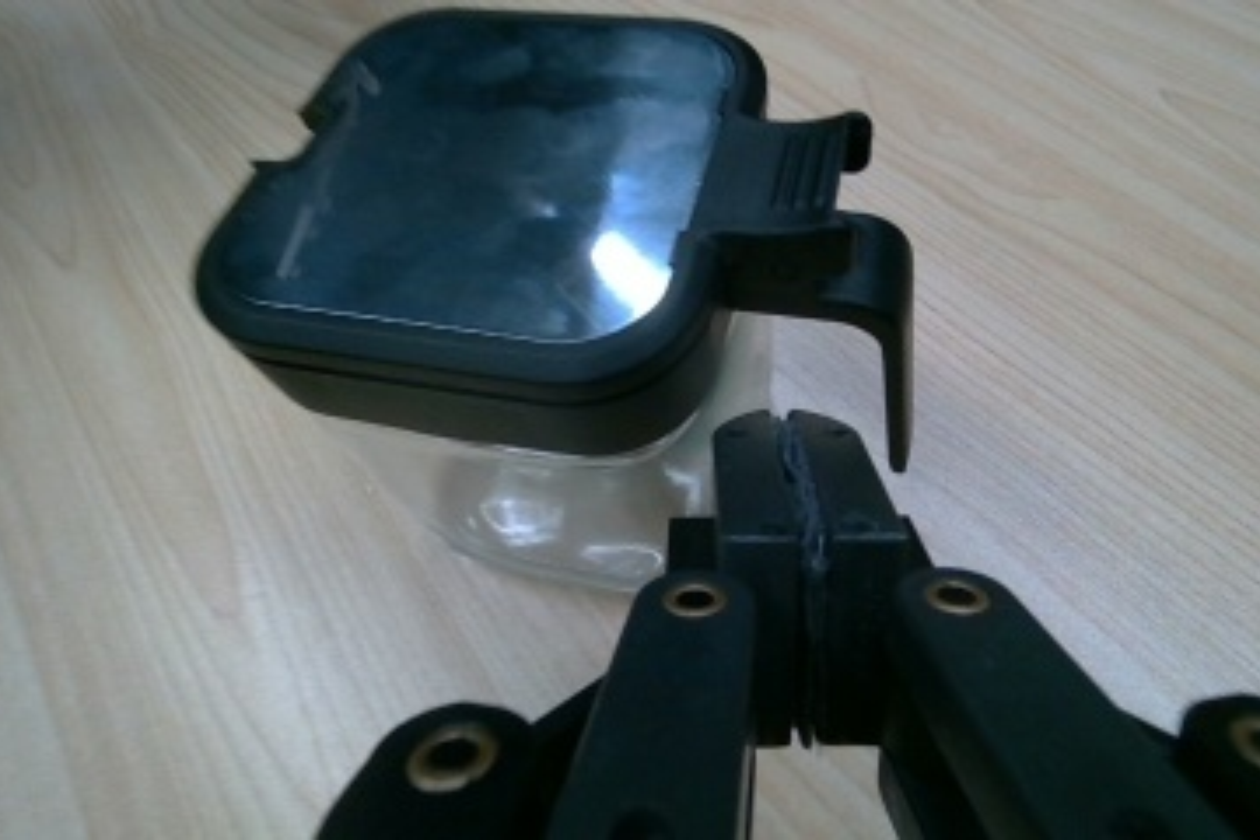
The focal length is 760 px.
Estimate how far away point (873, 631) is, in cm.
7.7
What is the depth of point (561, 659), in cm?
16.1
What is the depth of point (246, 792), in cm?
15.2
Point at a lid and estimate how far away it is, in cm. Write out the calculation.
Pixel: (544, 197)
Endpoints: (225, 218), (903, 250)
Size in the image = √((903 − 225)² + (250 − 218)²) = 679 px
Real size ≈ 9.8 cm
Distance from the camera = focal length × real size / size in the image = 760 × 9.8 / 679 = 11.0 cm
